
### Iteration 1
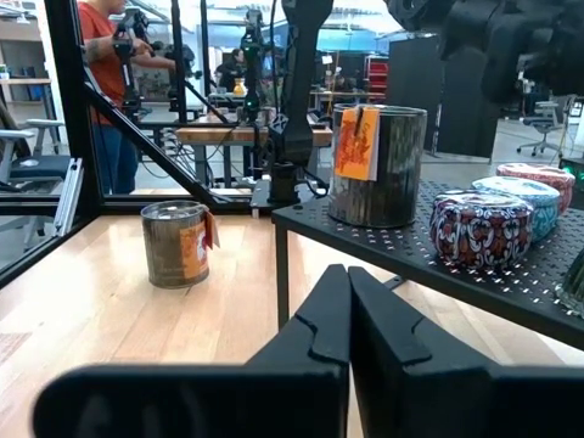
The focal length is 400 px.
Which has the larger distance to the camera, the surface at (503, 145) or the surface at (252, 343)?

The surface at (503, 145).

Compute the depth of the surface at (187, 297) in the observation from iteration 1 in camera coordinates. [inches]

The camera is 19.0 inches from the surface at (187, 297) in the observation from iteration 1.


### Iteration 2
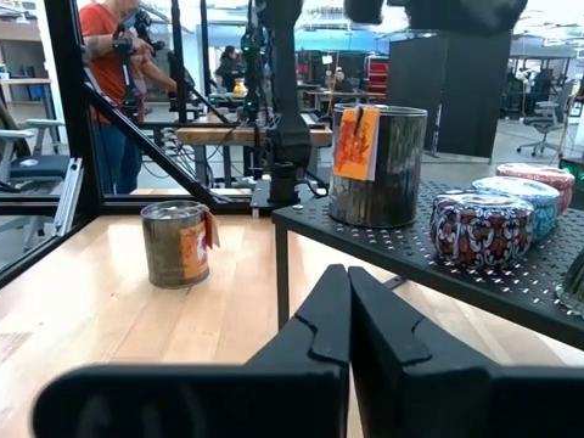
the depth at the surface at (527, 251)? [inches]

The camera is 11.1 inches from the surface at (527, 251).


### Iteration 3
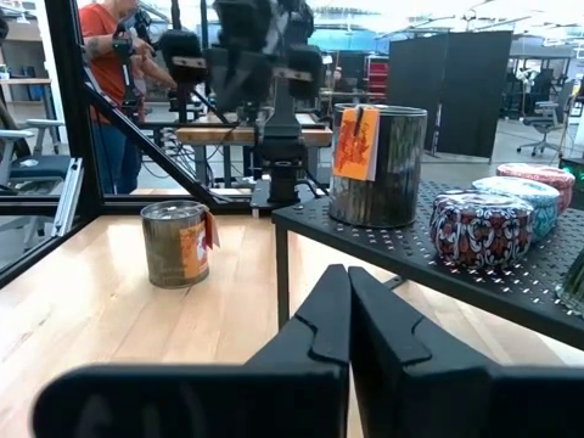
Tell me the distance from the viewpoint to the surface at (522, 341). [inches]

Roughly 15.4 inches from the viewpoint.

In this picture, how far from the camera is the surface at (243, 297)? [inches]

18.9 inches or so.


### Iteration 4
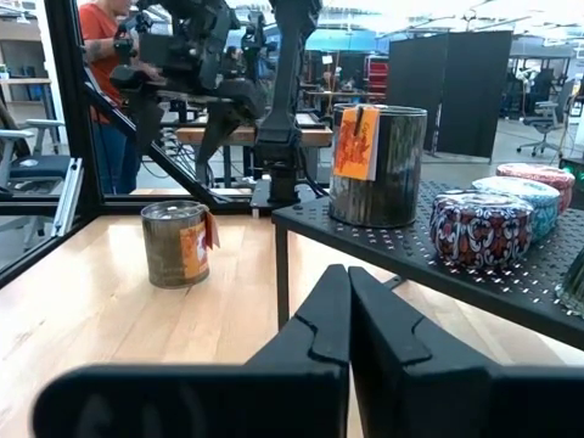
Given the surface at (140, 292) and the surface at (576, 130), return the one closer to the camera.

It looks like the surface at (140, 292) is nearer.


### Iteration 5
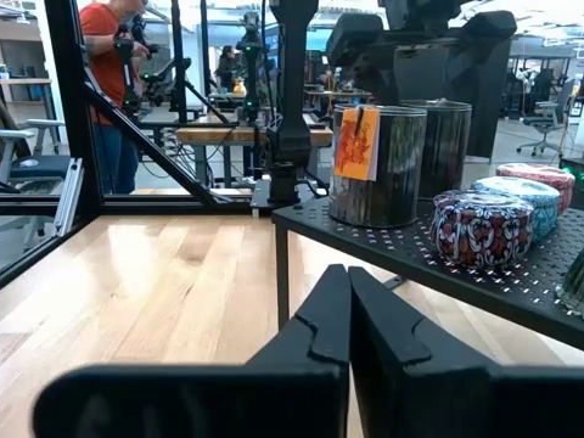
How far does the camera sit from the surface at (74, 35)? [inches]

Close to 26.7 inches.


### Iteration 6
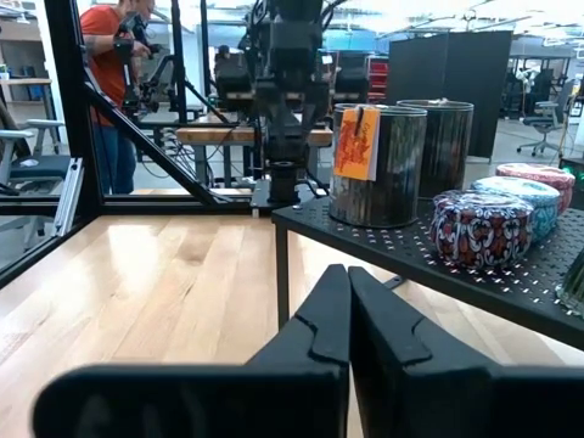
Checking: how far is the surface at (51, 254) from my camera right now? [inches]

23.6 inches from the camera.

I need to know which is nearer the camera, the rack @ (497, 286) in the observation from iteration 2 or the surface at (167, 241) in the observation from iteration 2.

The rack @ (497, 286) in the observation from iteration 2 is closer.

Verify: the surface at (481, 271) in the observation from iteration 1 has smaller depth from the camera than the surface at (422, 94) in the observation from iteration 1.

yes

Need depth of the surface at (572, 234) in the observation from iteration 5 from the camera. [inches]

It's roughly 12.2 inches from the lens.

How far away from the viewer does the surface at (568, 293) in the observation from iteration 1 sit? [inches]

Approximately 8.8 inches.

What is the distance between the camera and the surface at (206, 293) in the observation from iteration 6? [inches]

Its depth is about 19.2 inches.

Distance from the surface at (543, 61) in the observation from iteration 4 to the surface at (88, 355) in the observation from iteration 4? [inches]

That's roughly 174.7 inches.

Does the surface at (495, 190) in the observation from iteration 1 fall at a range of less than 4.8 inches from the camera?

no

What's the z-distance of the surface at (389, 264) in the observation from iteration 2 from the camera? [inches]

Roughly 11.1 inches.

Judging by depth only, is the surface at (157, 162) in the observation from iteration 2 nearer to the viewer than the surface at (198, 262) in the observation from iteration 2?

no

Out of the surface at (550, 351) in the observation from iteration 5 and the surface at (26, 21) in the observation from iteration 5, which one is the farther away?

It's the surface at (26, 21) in the observation from iteration 5.

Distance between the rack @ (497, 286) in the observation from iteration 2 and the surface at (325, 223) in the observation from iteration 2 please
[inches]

That's roughly 5.8 inches.

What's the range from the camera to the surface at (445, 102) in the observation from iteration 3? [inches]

Around 134.8 inches.

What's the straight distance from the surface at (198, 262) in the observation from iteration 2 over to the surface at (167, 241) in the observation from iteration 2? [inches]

That's roughly 2.0 inches.

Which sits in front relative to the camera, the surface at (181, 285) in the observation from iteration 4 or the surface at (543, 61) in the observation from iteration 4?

The surface at (181, 285) in the observation from iteration 4.

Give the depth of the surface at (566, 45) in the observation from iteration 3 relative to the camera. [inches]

Approximately 137.9 inches.

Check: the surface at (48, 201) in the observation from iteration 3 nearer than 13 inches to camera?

no

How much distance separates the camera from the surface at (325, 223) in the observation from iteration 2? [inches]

That's 13.3 inches.

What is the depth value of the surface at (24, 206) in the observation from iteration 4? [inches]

Depth: 27.3 inches.

